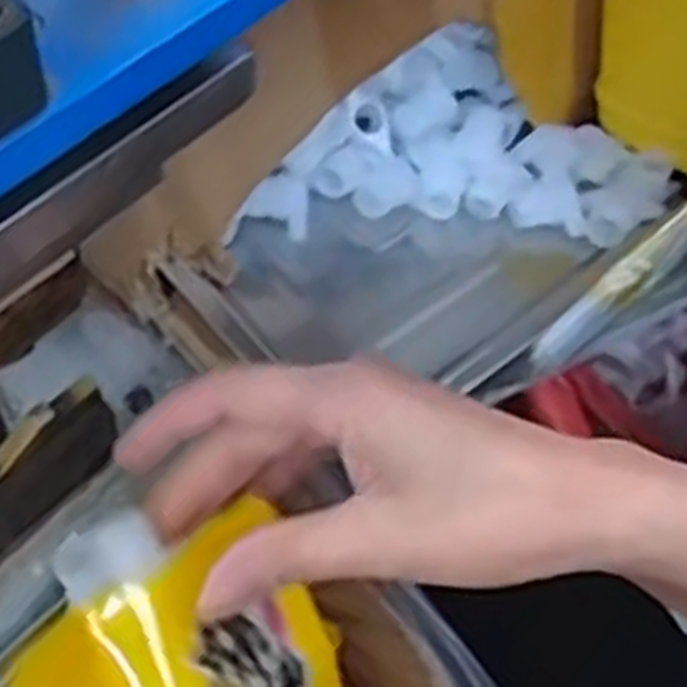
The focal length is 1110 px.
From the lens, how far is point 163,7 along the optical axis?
27.9 cm

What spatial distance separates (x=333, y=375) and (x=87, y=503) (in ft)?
0.496

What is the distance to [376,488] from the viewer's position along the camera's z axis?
33.9 cm

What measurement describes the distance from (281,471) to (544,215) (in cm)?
20.3

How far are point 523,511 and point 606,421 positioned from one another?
64.3 centimetres

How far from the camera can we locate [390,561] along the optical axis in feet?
1.113

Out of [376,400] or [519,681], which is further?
[519,681]

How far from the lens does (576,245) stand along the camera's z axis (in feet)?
1.756

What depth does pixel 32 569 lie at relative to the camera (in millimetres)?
435

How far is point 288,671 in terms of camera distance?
392mm

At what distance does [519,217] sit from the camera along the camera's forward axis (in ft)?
1.759

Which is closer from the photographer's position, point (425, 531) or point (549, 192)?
point (425, 531)

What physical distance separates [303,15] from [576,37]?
172 millimetres

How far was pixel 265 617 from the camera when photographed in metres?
0.388

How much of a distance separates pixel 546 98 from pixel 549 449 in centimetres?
28.3

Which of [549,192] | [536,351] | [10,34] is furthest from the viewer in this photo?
[549,192]

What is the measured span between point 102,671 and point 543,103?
362 mm

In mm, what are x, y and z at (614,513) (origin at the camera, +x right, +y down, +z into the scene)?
(77, 48, 332)

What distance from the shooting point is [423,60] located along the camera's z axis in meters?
0.505

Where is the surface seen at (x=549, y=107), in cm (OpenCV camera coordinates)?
(10.6, -12.2, 57.2)

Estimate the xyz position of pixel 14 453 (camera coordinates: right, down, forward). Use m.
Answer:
(-0.123, 0.041, 0.412)

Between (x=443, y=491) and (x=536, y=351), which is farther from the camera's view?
(x=536, y=351)

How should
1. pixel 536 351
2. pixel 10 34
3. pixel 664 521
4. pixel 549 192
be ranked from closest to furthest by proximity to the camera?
1. pixel 10 34
2. pixel 664 521
3. pixel 536 351
4. pixel 549 192
